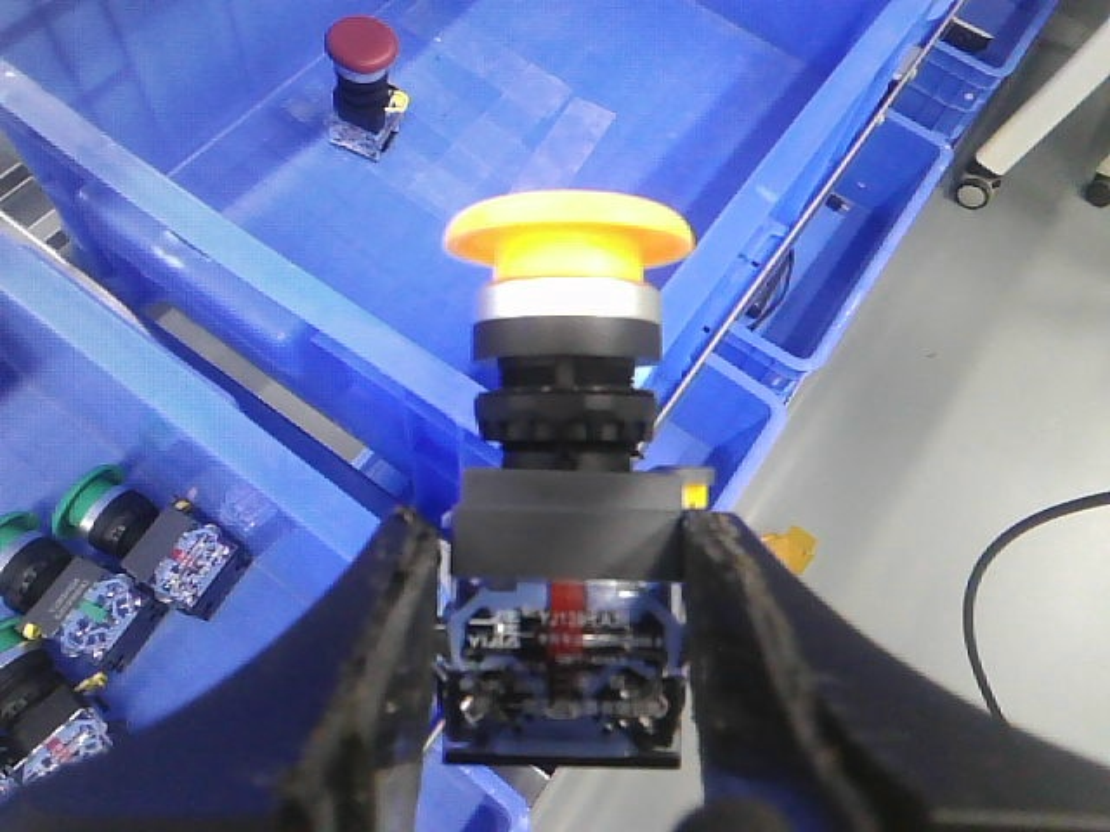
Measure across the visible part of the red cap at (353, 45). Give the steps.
Real size ~ 3.7 cm
Endpoints: (326, 45), (398, 45)
Size in pixels = 398 - 326 = 72 px
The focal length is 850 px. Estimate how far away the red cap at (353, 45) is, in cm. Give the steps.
Depth = focal length * real size / size in pixels = 850 * 3.7 / 72 = 43.7 cm
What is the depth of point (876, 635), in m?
1.259
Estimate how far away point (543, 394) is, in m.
0.119
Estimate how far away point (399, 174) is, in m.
0.542
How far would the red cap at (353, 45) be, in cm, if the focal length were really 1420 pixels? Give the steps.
Depth = focal length * real size / size in pixels = 1420 * 3.7 / 72 = 73.0 cm
